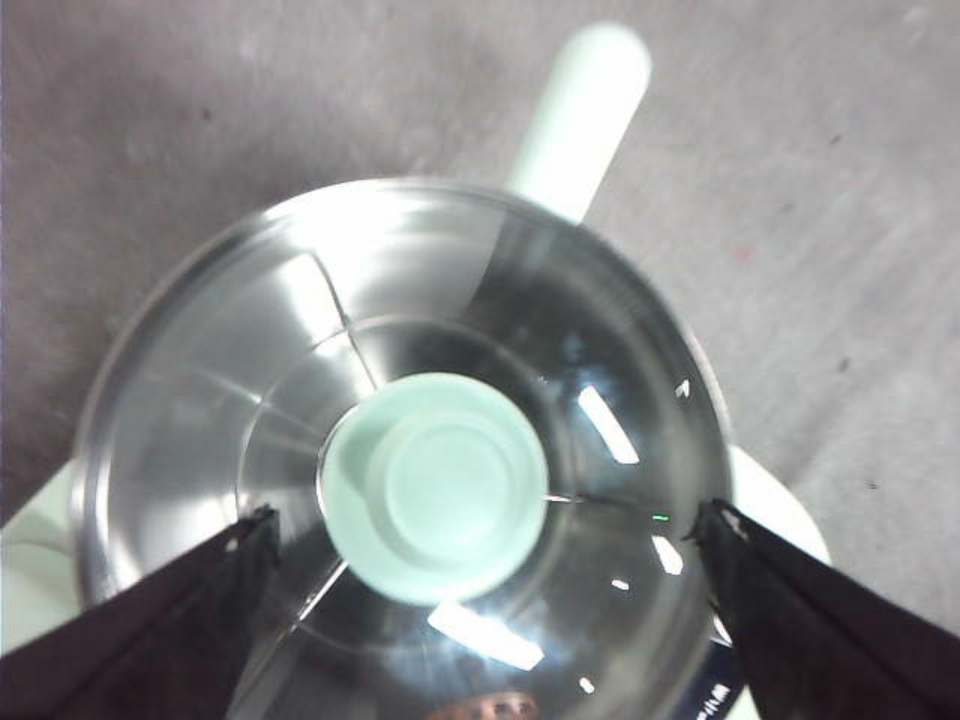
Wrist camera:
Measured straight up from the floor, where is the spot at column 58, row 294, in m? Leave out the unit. 0.000
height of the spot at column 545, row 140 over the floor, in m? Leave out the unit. 0.116
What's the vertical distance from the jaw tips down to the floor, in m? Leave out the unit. 0.189
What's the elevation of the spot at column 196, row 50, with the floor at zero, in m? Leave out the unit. 0.000
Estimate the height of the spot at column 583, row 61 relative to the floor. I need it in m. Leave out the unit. 0.119
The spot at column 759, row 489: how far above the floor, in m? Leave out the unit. 0.055
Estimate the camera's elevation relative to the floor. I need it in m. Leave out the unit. 0.314
